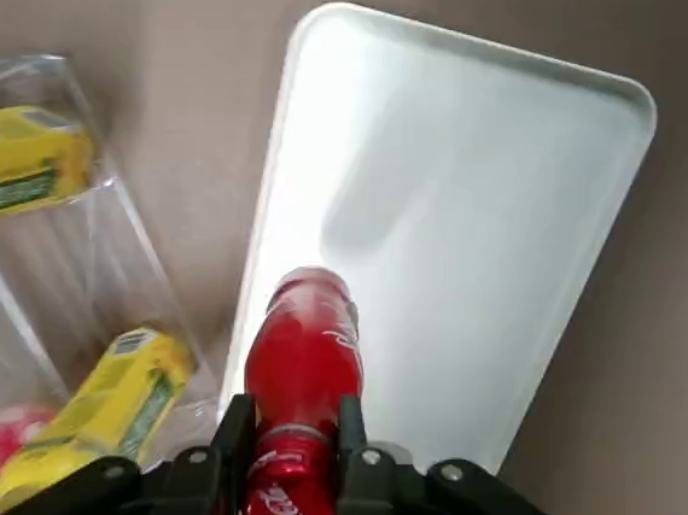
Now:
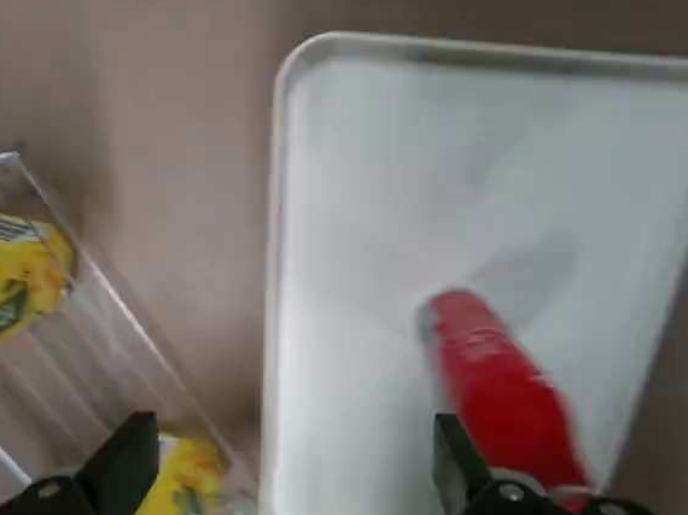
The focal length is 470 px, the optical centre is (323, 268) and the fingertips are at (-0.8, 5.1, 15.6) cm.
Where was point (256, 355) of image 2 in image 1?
[236, 273]
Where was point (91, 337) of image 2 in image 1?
[98, 232]
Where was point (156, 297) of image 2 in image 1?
[160, 206]
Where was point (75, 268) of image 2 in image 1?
[96, 166]
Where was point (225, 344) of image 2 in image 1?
[211, 259]
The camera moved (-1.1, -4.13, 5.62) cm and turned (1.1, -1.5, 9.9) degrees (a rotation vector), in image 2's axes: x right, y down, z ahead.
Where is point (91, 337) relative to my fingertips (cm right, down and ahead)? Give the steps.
Match in image 1: (98, 232)
Lens distortion: small
Corrected for the turn = (98, 232) rotated by (-1.1, 1.5, -9.9) degrees = (111, 279)
Parallax in y = 279 - 337 = -58 px
Pixels from centre = 279 - 268 = 11 px
Depth = (focal length * move down - pixels from centre * move ahead) / parallax = (470 * (-4.13) - 11 * 5.62) / (-58) = (-1941.1 - 61.82) / (-58) = -2002.92 / (-58) = 34.5 cm
Right of the camera ~ -17.2 cm
Down from the camera ~ 5.1 cm
From the fingertips = (right, down, depth) - fingertips = (-17.2, 5.1, 34.5) - (-0.8, 5.1, 15.6) = (-16.4, 0.0, 18.9) cm
Would closing now pinch that exact spot? no
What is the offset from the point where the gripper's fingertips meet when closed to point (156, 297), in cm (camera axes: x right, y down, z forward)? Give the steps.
Match in image 1: (160, 206)
Lens distortion: small
Corrected for the turn = (160, 206) rotated by (-1.1, 1.5, -9.9) degrees = (167, 243)
Parallax in y = 243 - 297 = -54 px
Pixels from centre = 243 - 268 = -25 px
Depth = (focal length * move down - pixels from centre * move ahead) / parallax = (470 * (-4.13) - (-25) * 5.62) / (-54) = (-1941.1 - (-140.5)) / (-54) = -1800.6 / (-54) = 33.3 cm
Right of the camera = (x - centre x) * depth / focal length = (156 - 323) * 33.3 / 470 = -11.8 cm
Down from the camera = (y - centre y) * depth / focal length = (297 - 268) * 33.3 / 470 = 2.1 cm
From the fingertips = (right, down, depth) - fingertips = (-11.8, 2.1, 33.3) - (-0.8, 5.1, 15.6) = (-11.0, -3.0, 17.7) cm
Would closing now pinch that exact spot? no
